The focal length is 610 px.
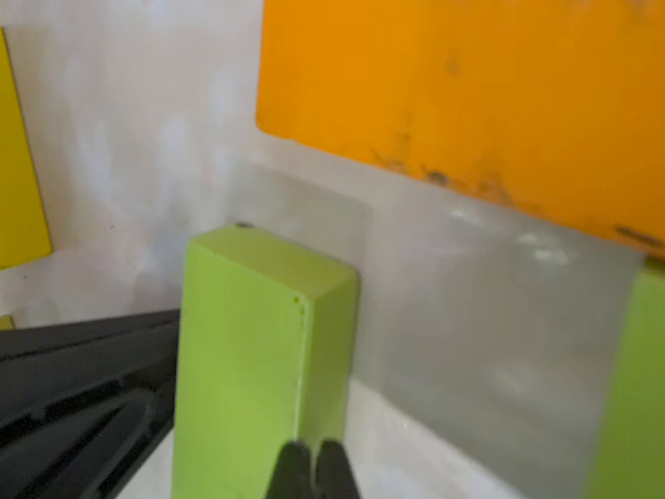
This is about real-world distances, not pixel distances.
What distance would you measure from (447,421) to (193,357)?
4.5cm

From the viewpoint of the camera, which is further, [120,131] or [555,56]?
[120,131]

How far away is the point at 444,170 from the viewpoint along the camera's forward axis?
0.081m

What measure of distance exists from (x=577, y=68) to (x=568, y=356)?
42mm

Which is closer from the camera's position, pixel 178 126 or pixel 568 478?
pixel 568 478

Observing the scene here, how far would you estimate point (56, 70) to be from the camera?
148mm

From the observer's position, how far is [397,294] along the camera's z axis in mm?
106

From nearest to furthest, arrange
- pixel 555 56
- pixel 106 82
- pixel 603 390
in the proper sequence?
1. pixel 555 56
2. pixel 603 390
3. pixel 106 82

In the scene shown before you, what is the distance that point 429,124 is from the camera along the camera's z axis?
80mm

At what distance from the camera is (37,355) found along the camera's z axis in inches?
4.06

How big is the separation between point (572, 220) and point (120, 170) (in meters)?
0.106

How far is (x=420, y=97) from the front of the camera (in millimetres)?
80

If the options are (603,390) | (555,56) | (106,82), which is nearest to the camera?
(555,56)

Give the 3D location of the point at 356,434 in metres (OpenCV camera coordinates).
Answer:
(0.004, 0.031, 0.119)

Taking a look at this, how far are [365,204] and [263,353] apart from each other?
0.094ft

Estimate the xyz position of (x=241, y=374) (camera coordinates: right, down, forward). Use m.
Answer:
(-0.015, 0.018, 0.105)

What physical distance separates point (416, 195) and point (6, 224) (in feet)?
0.362

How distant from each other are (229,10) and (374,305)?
0.194ft

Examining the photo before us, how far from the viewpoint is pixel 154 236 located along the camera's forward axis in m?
0.139

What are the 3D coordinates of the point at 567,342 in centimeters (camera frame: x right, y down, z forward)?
(3.4, 1.2, 9.2)

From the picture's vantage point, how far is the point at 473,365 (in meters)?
0.102

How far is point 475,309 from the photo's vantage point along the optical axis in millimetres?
99

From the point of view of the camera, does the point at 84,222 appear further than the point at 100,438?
Yes
